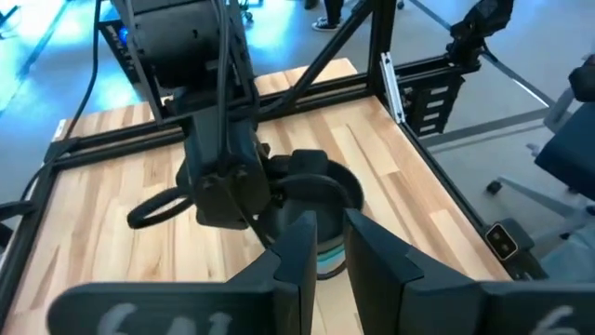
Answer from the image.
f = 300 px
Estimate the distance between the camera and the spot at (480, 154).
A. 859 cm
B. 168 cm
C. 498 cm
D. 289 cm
B. 168 cm
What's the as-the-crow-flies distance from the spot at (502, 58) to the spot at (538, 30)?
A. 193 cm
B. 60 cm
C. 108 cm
B. 60 cm
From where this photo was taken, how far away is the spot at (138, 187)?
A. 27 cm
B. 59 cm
B. 59 cm
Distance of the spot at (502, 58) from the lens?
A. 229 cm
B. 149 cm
A. 229 cm
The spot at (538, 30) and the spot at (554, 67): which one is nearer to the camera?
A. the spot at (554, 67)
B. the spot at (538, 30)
A. the spot at (554, 67)
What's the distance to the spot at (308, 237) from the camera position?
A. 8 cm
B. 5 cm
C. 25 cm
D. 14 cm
A. 8 cm
